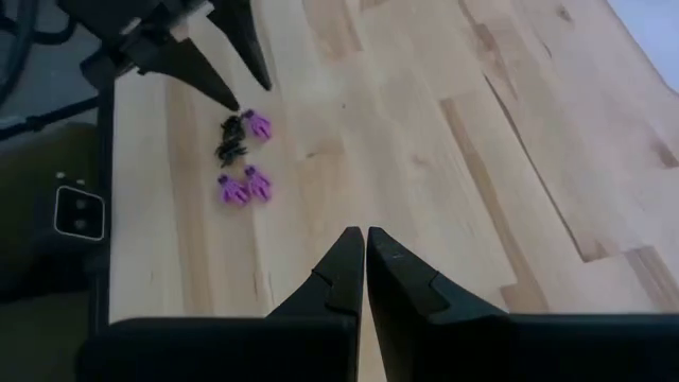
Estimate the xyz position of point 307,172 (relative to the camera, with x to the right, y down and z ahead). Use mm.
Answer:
(-24, -15, 295)

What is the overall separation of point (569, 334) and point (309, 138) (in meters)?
0.282

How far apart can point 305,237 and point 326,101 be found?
0.414ft

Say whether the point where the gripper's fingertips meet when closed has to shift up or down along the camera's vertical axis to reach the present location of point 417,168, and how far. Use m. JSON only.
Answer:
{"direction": "up", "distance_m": 0.036}

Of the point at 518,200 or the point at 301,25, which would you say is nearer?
the point at 518,200

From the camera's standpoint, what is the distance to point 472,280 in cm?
23.9

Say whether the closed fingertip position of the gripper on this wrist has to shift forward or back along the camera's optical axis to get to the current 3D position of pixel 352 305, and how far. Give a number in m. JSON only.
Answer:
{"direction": "back", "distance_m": 0.047}

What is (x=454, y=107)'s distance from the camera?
0.287 metres

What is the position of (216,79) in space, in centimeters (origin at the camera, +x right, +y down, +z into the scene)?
(-10.0, -9.3, 29.1)

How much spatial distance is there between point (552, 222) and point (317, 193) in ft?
0.570

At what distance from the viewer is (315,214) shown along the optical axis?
280 mm

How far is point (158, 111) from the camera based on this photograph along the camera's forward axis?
0.356 m

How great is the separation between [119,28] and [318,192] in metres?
0.178

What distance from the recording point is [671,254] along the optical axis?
0.219 m

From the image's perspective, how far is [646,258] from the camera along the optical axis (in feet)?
0.725

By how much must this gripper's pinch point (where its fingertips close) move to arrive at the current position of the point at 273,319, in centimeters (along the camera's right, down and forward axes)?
(-1.7, -0.5, -7.3)

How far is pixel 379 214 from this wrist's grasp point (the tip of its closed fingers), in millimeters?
161

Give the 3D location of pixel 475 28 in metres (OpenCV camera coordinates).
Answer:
(0.127, -0.146, 0.310)

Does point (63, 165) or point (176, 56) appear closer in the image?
point (176, 56)

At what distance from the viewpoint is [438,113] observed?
288 millimetres

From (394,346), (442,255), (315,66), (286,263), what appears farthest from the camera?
(315,66)

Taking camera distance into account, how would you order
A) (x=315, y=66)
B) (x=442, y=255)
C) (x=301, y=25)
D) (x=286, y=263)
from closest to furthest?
(x=442, y=255)
(x=286, y=263)
(x=315, y=66)
(x=301, y=25)

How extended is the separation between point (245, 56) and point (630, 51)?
0.304 metres

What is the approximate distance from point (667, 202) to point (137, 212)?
415 millimetres

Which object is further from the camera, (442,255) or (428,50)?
(428,50)

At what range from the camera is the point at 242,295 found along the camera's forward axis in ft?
0.884

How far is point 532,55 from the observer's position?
0.288m
